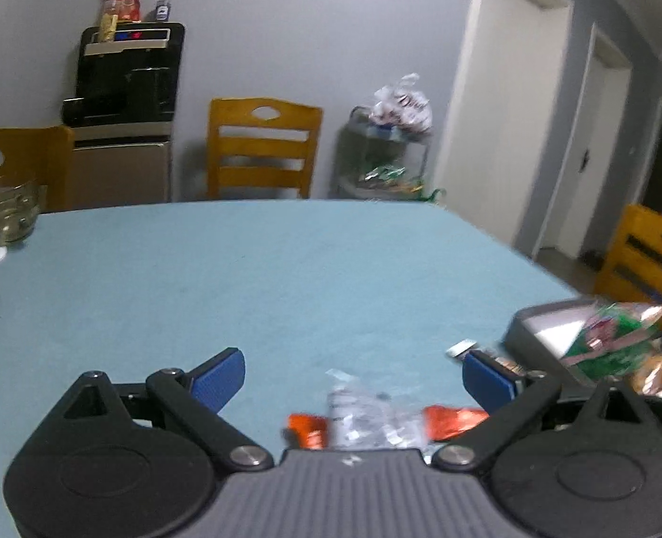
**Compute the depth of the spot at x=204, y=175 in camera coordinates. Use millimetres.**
approx. 1423 millimetres

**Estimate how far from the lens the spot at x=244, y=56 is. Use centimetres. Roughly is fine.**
approx. 122 centimetres

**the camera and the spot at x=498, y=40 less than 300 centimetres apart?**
yes

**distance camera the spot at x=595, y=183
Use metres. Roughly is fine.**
approx. 2.88 metres

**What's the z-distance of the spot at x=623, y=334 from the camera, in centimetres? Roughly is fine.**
approx. 25 centimetres

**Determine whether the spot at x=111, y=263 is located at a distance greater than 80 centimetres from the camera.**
no

